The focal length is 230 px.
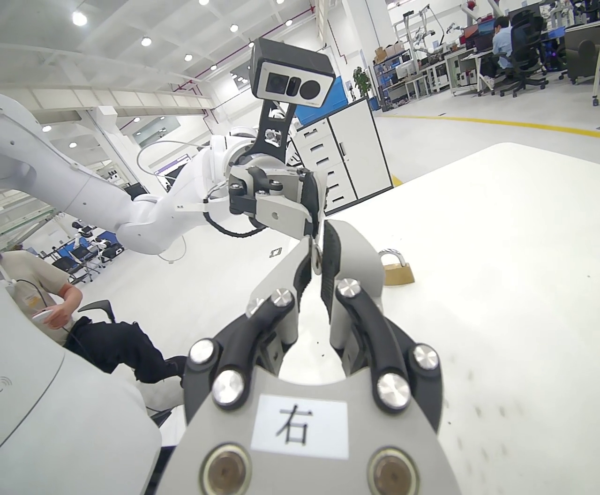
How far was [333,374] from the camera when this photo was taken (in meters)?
0.262

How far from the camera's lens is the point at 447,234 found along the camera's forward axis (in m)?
0.359

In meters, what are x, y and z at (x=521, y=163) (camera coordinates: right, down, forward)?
(0.413, -0.138, 0.408)

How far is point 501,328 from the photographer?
0.697 feet

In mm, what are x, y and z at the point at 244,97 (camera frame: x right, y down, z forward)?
(-1574, -3597, 5668)

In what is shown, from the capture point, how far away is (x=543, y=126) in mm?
1854

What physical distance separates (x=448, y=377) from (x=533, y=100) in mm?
3850

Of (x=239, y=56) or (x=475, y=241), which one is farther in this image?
(x=239, y=56)

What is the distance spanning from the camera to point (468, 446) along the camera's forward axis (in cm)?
15.5

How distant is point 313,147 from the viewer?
67.52 inches

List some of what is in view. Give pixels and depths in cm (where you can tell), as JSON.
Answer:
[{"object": "small silver key", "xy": [318, 263]}, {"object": "brass padlock", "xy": [398, 274], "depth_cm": 31.6}]

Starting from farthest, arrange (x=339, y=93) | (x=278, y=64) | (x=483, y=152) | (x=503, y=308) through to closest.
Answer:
(x=339, y=93) → (x=483, y=152) → (x=503, y=308) → (x=278, y=64)

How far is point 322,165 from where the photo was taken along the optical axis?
178.0 cm

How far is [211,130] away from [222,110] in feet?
1.974

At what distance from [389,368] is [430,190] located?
0.524 m

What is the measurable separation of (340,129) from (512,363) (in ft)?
5.680

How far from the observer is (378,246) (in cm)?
42.3

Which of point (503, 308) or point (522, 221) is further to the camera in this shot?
point (522, 221)
